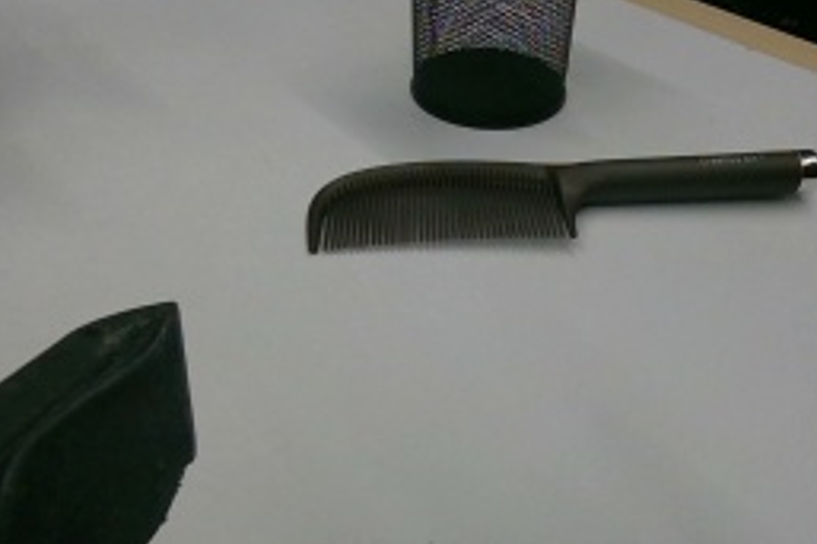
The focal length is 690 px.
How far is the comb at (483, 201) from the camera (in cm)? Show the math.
Real span ≈ 20.8 cm
Opposite edges: (311, 211), (803, 183)
Span in pixels = √((803 - 311)² + (211 - 183)²) = 493 px
Distance from the camera = focal length · real span / span in pixels = 690 · 20.8 / 493 = 29.1 cm
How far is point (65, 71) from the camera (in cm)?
37.5
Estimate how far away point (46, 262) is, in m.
0.259
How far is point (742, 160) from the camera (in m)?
0.291
